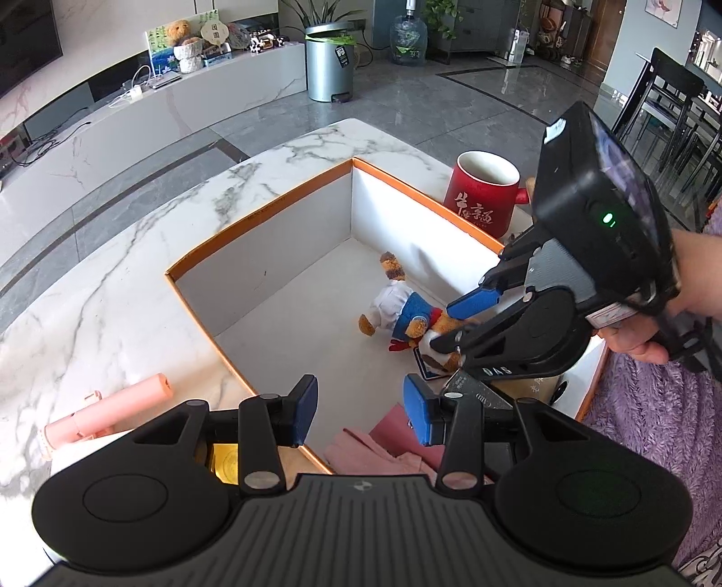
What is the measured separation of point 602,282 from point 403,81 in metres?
2.127

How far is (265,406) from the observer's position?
9.3 centimetres

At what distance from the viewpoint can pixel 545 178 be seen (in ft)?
0.347

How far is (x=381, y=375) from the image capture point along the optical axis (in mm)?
302

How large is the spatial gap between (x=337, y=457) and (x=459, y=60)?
3.031m

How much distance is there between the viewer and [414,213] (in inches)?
11.94

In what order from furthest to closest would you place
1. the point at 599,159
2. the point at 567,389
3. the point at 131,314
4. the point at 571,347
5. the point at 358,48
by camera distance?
the point at 358,48, the point at 131,314, the point at 567,389, the point at 571,347, the point at 599,159

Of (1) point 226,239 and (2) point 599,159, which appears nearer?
(2) point 599,159

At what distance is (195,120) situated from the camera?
4.251 ft

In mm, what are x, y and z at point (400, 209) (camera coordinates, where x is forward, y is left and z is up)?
(313, -36, 88)

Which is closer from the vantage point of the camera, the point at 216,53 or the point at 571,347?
the point at 571,347

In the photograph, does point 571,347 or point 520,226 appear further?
point 520,226

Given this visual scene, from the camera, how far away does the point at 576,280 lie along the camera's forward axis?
13.6cm

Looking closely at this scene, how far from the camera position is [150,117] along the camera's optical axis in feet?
3.652

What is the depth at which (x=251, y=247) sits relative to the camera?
0.920 ft

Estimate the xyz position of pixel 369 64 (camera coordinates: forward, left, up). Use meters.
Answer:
(1.937, -0.049, 1.653)

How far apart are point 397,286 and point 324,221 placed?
110 millimetres

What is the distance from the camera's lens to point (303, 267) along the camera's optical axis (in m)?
0.360

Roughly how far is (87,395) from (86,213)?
4.156 feet

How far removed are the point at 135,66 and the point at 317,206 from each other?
168.4cm

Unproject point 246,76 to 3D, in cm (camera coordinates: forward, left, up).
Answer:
(131.8, 56.9, 110.2)

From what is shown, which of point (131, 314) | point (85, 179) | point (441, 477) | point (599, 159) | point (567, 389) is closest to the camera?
point (441, 477)

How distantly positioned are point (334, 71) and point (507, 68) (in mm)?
1954
